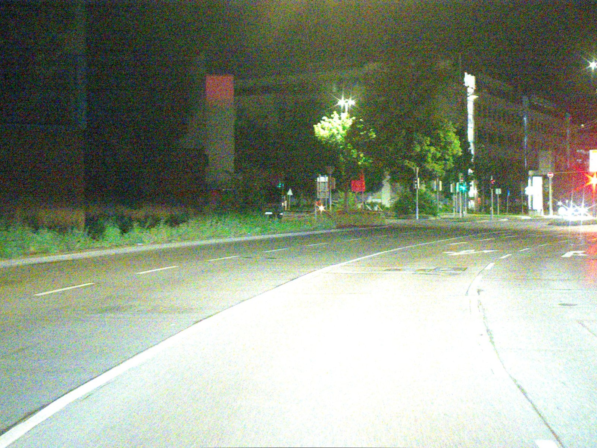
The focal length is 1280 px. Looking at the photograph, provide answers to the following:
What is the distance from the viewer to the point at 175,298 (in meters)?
19.9

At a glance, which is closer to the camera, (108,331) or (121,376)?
(121,376)

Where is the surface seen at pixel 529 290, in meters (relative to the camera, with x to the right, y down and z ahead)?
(4.07, 1.16, 22.57)

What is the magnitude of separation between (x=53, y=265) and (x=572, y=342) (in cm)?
1594

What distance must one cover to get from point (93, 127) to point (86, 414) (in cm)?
4120

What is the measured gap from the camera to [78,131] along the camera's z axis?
161 feet

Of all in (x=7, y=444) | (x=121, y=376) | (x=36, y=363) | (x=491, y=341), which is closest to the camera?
(x=7, y=444)

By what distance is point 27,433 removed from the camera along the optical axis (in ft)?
27.6

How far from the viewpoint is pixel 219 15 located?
2346 inches

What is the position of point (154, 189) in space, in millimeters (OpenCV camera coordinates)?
(-6620, -1552, 58781)

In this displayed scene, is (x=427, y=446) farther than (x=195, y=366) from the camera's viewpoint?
No

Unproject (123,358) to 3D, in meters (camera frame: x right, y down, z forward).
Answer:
(-1.67, 1.28, 12.19)

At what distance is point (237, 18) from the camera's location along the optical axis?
60.1 metres

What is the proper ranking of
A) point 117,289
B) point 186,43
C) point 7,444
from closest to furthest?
point 7,444 < point 117,289 < point 186,43

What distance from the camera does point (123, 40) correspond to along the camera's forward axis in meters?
56.9

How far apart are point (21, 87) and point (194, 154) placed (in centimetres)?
2515

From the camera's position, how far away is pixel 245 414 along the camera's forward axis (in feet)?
30.6

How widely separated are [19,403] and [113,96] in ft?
156

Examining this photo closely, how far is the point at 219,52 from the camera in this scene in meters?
60.7

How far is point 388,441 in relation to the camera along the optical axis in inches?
326

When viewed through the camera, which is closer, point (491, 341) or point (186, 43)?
point (491, 341)

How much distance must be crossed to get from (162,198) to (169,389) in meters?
52.0

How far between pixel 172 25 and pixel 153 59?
6.43 feet
